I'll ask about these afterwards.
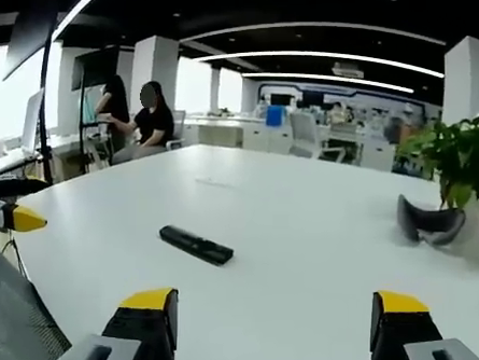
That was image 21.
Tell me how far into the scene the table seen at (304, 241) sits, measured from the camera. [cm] The camera sees the table seen at (304, 241) at a depth of 40 centimeters.
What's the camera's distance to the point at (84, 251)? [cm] The point at (84, 251) lies at roughly 33 centimeters from the camera.
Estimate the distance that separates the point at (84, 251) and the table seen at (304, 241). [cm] The vector from the point at (84, 251) to the table seen at (304, 241) has a length of 41 centimeters.
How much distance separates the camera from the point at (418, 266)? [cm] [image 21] The estimated depth of the point at (418, 266) from the camera is 29 centimeters.
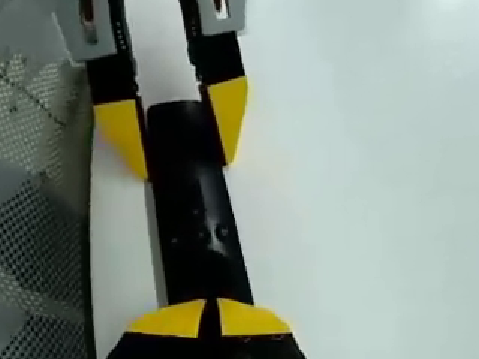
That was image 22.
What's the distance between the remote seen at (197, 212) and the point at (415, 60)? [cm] The segment joining the remote seen at (197, 212) and the point at (415, 60) has a length of 23 centimeters.
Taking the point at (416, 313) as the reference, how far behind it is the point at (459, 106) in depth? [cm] From the viewpoint, the point at (459, 106) is farther than the point at (416, 313) by approximately 7 centimeters.
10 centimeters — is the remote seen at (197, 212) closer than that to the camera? No
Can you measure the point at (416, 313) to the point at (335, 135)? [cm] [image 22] The point at (416, 313) and the point at (335, 135) are 12 centimeters apart.
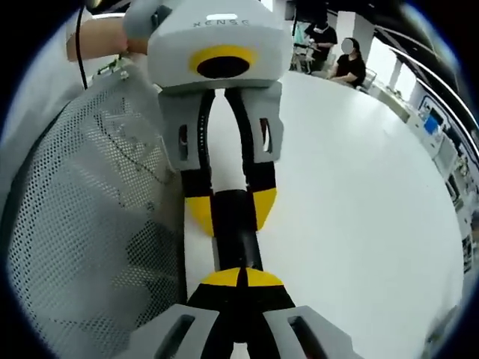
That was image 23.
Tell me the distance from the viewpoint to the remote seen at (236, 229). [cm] The remote seen at (236, 229) appears at a camera distance of 14 centimeters.
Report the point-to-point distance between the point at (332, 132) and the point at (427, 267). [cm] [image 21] Taking depth into account, the point at (332, 132) and the point at (427, 267) are 293 centimeters apart.
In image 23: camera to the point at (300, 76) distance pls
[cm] The depth of the point at (300, 76) is 51 centimeters.
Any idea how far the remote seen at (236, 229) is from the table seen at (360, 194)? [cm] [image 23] The 3D distance between the remote seen at (236, 229) and the table seen at (360, 194) comes to 19 centimeters.
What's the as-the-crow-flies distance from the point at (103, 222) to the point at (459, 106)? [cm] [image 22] The point at (103, 222) and the point at (459, 106) sit about 28 centimeters from each other.
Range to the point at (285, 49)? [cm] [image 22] The distance from the camera to the point at (285, 49) is 23 centimeters.
